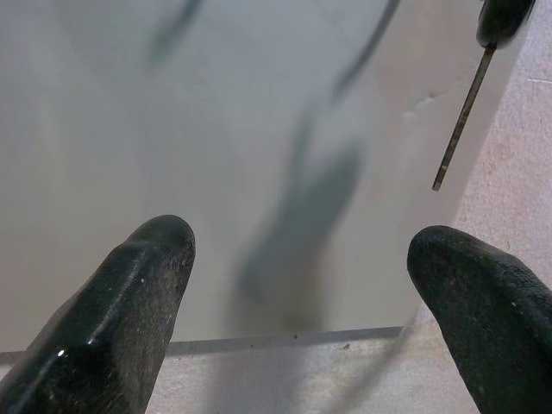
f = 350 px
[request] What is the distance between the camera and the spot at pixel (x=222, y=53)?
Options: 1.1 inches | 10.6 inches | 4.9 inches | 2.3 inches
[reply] 4.9 inches
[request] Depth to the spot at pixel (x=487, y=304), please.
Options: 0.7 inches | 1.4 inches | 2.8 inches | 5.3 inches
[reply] 2.8 inches
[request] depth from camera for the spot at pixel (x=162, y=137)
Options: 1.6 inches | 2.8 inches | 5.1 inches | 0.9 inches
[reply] 5.1 inches
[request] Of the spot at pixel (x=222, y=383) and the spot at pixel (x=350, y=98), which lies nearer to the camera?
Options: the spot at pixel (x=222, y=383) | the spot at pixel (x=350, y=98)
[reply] the spot at pixel (x=350, y=98)
